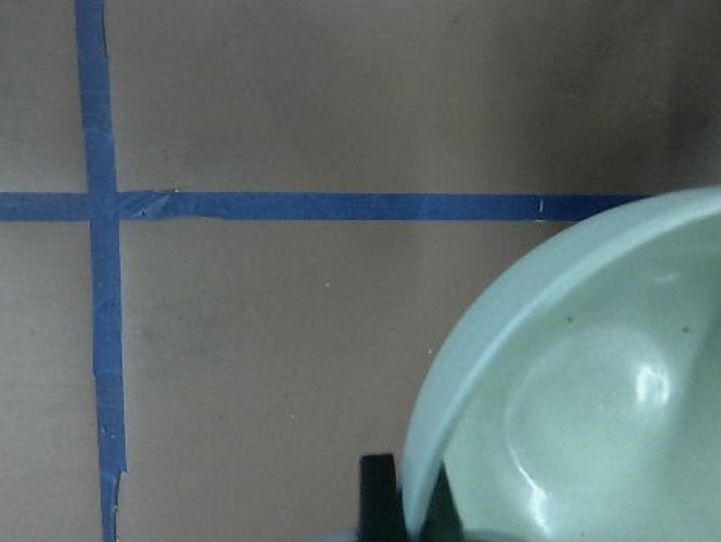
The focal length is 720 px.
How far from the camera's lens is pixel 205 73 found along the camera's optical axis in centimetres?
24.5

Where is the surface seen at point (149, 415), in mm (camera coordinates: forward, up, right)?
(273, -55, -80)

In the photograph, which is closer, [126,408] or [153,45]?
[153,45]

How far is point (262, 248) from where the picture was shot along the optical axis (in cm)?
26.2

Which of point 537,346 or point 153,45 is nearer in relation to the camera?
point 537,346

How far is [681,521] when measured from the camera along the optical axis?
7.29 inches

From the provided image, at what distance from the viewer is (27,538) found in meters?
0.280

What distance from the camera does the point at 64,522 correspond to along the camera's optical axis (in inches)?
11.02

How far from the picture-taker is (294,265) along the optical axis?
0.869 feet

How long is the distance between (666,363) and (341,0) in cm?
15.5

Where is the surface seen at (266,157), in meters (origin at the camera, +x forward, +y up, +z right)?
(0.254, 0.041, -0.033)

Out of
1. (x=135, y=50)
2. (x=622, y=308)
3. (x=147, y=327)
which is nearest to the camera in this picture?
(x=622, y=308)

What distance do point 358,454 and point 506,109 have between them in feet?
0.471

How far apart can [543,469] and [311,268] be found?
0.379ft

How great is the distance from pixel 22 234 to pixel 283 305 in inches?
3.77

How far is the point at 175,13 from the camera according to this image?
9.41 inches

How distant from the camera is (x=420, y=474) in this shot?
14.3cm

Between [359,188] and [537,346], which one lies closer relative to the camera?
[537,346]

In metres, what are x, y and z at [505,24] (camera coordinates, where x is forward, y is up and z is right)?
(0.252, 0.087, 0.051)

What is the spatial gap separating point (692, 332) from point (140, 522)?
21.5 centimetres

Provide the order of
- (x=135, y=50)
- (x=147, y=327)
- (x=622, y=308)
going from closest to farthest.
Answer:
(x=622, y=308) < (x=135, y=50) < (x=147, y=327)

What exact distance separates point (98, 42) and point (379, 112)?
9.9 centimetres

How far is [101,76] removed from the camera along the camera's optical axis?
0.241 metres
